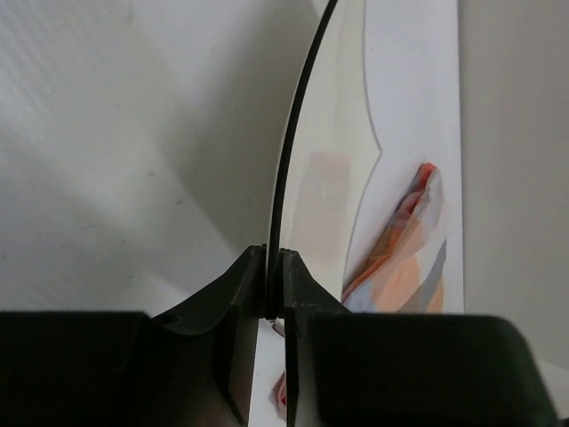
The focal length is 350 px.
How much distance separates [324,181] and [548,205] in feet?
1.829

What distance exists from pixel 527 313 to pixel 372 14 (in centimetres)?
85.6

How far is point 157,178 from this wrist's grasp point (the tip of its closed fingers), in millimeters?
77

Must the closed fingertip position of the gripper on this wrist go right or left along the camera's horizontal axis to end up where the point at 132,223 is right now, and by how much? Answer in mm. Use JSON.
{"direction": "left", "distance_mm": 71}

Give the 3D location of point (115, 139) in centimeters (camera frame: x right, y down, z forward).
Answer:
(-7.9, -3.6, 16.1)

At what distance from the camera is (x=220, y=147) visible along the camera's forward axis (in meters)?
0.209

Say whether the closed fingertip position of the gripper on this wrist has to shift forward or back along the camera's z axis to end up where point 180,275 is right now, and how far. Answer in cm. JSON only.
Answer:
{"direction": "forward", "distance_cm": 5.5}

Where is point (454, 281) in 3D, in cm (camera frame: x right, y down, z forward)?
(40.1, 15.3, 81.8)

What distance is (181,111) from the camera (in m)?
0.184

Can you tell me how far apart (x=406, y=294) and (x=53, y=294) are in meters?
0.432

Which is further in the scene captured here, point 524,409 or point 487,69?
point 487,69

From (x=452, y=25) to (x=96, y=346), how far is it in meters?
0.582

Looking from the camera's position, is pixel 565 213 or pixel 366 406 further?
pixel 565 213

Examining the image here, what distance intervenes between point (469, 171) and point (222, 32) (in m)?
0.606

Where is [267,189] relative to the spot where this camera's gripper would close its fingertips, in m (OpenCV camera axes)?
(-0.006, -0.036, 0.100)

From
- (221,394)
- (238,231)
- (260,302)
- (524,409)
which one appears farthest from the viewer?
(238,231)

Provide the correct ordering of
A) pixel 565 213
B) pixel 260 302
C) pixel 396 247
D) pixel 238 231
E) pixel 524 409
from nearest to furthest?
1. pixel 524 409
2. pixel 260 302
3. pixel 238 231
4. pixel 396 247
5. pixel 565 213

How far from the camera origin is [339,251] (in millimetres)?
330

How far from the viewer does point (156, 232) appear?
0.187m

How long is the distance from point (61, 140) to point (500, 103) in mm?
600

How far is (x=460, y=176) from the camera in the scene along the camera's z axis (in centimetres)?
67.2

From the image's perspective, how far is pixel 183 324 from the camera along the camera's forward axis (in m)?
0.070

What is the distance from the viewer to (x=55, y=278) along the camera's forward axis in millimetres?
153

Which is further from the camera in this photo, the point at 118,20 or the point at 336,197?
the point at 336,197

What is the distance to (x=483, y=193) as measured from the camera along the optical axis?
0.677m

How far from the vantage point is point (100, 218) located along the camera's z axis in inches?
6.40

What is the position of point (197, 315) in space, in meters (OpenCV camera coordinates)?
(-0.019, 0.022, 0.078)
